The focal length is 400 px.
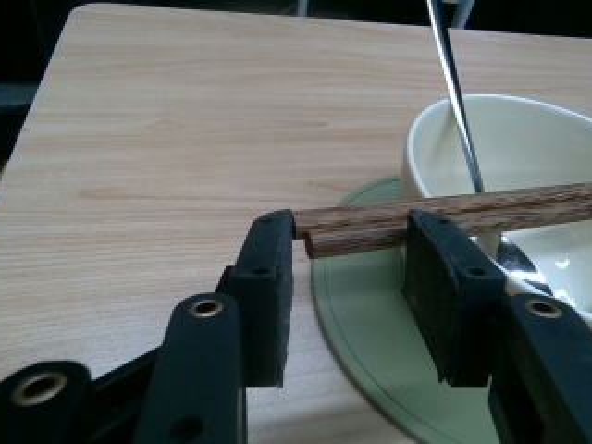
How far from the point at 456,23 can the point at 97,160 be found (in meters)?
1.914

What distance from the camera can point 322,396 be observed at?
0.150m

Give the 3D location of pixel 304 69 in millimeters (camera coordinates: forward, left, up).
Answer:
(316, -7, 120)

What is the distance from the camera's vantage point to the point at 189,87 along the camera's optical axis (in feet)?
0.909

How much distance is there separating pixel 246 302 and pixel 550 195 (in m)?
0.106

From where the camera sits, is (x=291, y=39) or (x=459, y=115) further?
(x=291, y=39)

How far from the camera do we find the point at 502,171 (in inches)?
7.75

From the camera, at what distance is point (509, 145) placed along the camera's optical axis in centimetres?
19.1

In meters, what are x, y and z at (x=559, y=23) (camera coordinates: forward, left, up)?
(1.476, -1.001, 0.755)

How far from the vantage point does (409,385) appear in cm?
15.2

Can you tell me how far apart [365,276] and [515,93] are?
10.32 inches

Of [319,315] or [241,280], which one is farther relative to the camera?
[319,315]

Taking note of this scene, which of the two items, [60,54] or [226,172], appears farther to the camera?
[60,54]

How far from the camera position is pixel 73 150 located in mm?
222

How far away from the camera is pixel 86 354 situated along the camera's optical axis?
150mm

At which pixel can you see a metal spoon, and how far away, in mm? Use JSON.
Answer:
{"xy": [457, 102], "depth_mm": 169}

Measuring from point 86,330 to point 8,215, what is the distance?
0.075 meters

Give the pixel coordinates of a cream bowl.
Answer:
[568,176]

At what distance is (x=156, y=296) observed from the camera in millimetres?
169
